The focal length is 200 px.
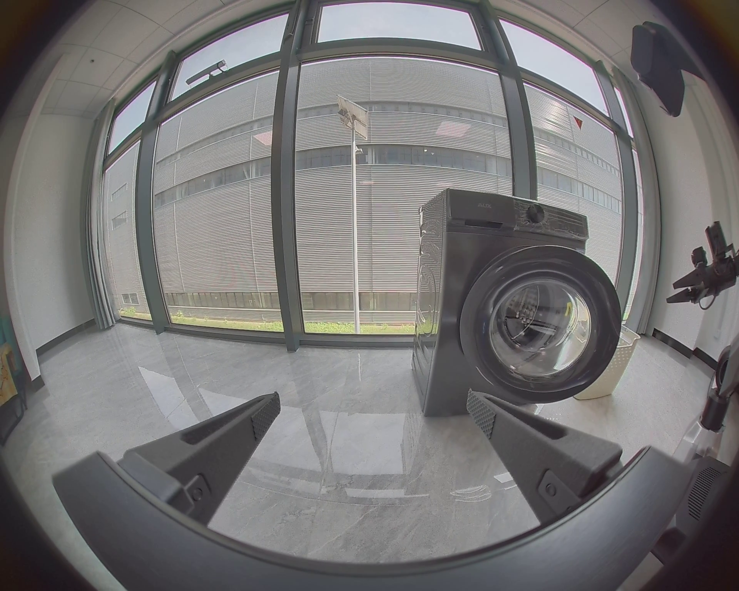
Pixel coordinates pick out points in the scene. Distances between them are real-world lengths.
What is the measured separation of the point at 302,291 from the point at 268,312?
31.4 centimetres

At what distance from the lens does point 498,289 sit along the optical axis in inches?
20.78

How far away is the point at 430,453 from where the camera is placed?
0.56 meters

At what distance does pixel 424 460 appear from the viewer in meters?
0.54

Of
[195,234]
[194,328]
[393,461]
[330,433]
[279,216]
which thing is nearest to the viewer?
[393,461]

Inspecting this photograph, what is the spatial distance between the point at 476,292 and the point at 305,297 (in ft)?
3.46

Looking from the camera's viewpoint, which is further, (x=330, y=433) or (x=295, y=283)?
(x=295, y=283)

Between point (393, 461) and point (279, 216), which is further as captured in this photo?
point (279, 216)

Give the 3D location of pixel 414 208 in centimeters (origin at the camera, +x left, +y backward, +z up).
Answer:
(-27.5, -110.5, 51.2)

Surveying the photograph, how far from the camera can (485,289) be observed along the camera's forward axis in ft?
1.73

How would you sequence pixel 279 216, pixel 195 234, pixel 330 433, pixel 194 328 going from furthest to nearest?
pixel 194 328
pixel 195 234
pixel 279 216
pixel 330 433

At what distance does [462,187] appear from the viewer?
1050 mm

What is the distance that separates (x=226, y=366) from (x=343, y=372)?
721 mm

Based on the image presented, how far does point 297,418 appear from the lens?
2.383ft

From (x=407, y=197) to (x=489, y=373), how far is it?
39.13 inches

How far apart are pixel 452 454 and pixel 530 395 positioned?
0.33 m

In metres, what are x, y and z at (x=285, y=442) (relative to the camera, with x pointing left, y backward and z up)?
(0.306, -0.606, -0.548)

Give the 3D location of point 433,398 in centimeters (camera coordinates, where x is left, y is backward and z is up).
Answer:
(-24.6, -67.7, -38.6)

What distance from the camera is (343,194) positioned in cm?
110.4

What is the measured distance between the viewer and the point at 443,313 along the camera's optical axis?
582mm

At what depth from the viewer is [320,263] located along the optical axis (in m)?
1.23

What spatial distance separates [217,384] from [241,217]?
3.383 feet

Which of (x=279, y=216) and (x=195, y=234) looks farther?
(x=195, y=234)
